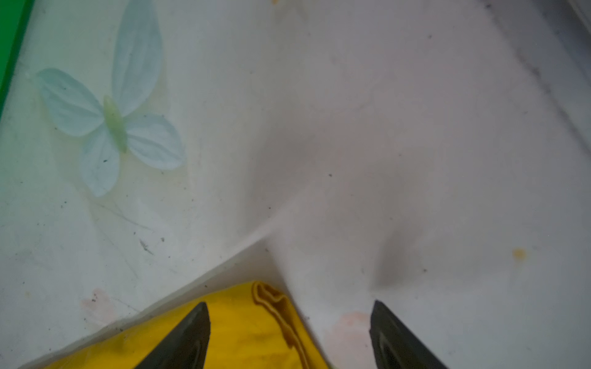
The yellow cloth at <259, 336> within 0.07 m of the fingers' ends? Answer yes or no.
Yes

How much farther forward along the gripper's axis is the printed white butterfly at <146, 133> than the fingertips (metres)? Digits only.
0.063

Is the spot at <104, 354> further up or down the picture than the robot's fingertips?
Down

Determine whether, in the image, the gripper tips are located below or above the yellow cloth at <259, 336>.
Above

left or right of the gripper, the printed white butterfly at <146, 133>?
left

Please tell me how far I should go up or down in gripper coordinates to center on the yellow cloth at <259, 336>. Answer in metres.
down 0.033

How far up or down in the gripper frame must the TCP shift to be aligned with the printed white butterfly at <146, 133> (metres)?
up 0.063

